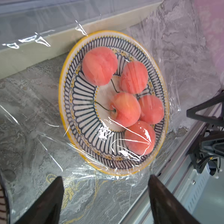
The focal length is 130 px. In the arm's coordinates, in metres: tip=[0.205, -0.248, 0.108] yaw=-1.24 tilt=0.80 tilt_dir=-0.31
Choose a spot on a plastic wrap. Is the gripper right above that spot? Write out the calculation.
Plastic wrap: pixel (37, 126)
Going straight down, the gripper lands at: (70, 157)
Error right in the picture ≈ -0.044 m
Error up in the picture ≈ 0.039 m
Picture right, in the arm's axes = (cos(yaw), sin(yaw)) = (cos(-1.24), sin(-1.24)) = (0.325, -0.946)
Picture up, in the arm's axes = (-sin(yaw), cos(yaw)) = (0.946, 0.325)
Move = error right * picture right + error up * picture up = -0.044 * (0.325, -0.946) + 0.039 * (0.946, 0.325) = (0.023, 0.054) m
Goal = tip + move = (0.205, -0.248) + (0.023, 0.054) = (0.228, -0.194) m
Distance to move = sqrt(0.023^2 + 0.054^2) = 0.059 m
Lined up (within 0.02 m)? 0.059 >= 0.02, so no
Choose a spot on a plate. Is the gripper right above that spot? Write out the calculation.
Plate: pixel (84, 120)
Going straight down, the gripper lands at: (70, 157)
Error right in the picture ≈ 0.015 m
Error up in the picture ≈ 0.049 m
Picture right, in the arm's axes = (cos(yaw), sin(yaw)) = (cos(-1.24), sin(-1.24)) = (0.325, -0.946)
Picture up, in the arm's axes = (-sin(yaw), cos(yaw)) = (0.946, 0.325)
Move = error right * picture right + error up * picture up = 0.015 * (0.325, -0.946) + 0.049 * (0.946, 0.325) = (0.051, 0.002) m
Goal = tip + move = (0.205, -0.248) + (0.051, 0.002) = (0.256, -0.246) m
Distance to move = sqrt(0.051^2 + 0.002^2) = 0.051 m
Lined up (within 0.02 m)? 0.051 >= 0.02, so no
